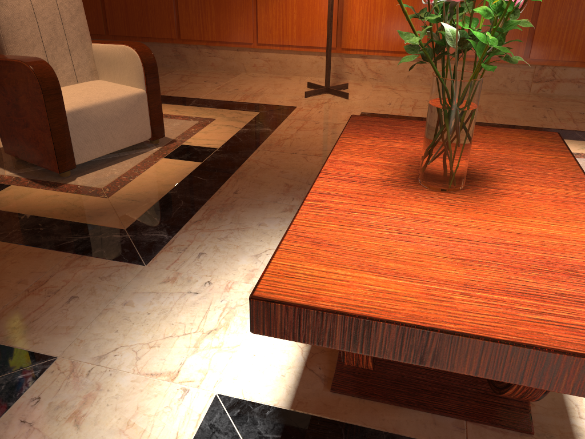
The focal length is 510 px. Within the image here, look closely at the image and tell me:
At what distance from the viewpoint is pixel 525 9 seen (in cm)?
411

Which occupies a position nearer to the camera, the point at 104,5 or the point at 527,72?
the point at 527,72

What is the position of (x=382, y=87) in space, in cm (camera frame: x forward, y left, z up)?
(452, -80, 100)

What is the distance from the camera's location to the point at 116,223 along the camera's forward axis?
223cm

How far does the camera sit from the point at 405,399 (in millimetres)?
1357

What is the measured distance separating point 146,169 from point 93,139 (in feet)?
1.03

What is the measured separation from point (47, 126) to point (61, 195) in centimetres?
35

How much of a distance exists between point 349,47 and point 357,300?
4.04m

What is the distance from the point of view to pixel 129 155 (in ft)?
9.73

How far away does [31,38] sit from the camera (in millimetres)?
2721

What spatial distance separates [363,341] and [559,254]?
0.47m

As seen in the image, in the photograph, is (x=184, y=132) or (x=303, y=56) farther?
(x=303, y=56)

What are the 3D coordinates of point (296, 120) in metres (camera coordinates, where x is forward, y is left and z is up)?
(3.60, -0.03, 0.56)

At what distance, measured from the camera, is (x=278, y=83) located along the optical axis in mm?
4595

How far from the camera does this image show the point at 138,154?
2.98 metres

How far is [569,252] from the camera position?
104 cm

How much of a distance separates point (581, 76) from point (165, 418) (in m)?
4.33

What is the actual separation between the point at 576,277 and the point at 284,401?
79 cm

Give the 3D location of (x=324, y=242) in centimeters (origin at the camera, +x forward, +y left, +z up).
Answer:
(107, -7, -9)

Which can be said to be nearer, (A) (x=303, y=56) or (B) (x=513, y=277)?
(B) (x=513, y=277)

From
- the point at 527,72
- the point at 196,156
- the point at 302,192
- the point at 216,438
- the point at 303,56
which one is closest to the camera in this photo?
the point at 216,438

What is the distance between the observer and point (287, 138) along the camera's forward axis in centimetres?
326

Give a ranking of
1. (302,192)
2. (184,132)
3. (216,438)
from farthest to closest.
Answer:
(184,132) > (302,192) > (216,438)
